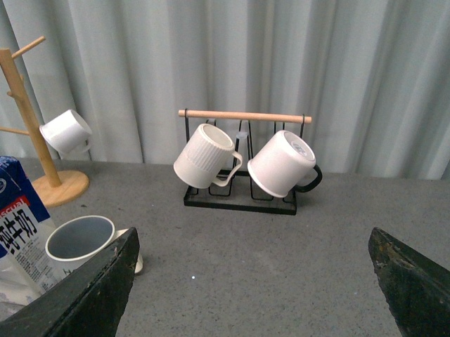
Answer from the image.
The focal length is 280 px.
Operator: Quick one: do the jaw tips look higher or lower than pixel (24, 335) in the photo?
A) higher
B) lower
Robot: A
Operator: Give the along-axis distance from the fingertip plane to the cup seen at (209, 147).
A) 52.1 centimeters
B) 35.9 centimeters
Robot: B
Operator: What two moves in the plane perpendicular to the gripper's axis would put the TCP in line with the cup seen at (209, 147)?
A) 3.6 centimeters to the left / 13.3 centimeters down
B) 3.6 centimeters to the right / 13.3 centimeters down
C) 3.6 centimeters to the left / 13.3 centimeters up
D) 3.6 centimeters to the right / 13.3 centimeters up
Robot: A
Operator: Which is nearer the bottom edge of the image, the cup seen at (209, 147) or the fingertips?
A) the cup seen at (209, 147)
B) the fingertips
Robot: B
